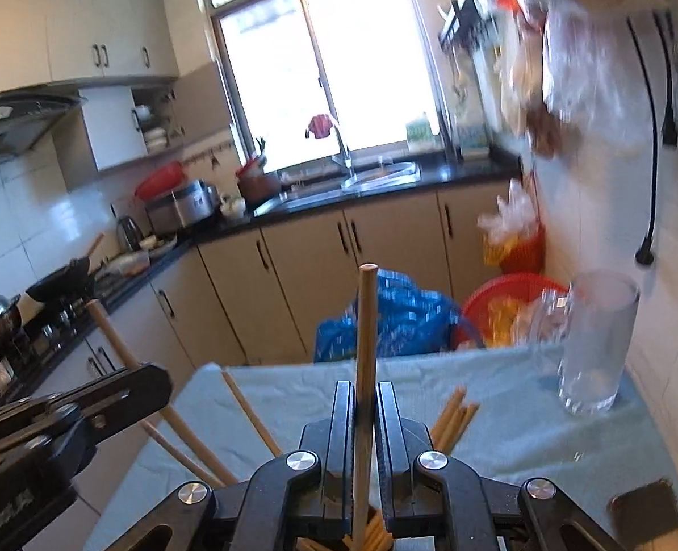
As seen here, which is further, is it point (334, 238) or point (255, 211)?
point (255, 211)

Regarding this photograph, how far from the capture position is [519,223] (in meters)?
0.966

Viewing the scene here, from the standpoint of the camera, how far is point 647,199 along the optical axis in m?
0.386

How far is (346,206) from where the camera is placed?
4.368 feet

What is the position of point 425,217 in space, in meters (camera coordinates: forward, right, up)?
(1.286, 0.327, 0.224)

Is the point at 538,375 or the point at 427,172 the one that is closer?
the point at 538,375

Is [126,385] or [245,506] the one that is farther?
[126,385]

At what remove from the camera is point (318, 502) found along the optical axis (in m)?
0.065

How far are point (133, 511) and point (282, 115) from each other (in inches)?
76.48

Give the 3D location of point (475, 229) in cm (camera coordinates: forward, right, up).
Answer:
(126.1, 52.1, 18.4)

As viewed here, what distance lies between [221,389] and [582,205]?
2.803 ft

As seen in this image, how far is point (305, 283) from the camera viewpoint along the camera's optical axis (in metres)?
1.510

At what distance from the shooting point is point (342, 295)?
58.99 inches

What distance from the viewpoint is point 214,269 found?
61.95 inches

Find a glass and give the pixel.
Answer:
(595,346)

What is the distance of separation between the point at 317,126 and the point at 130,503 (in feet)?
5.167

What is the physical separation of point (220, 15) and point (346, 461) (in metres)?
2.354

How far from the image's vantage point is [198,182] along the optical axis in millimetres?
1552
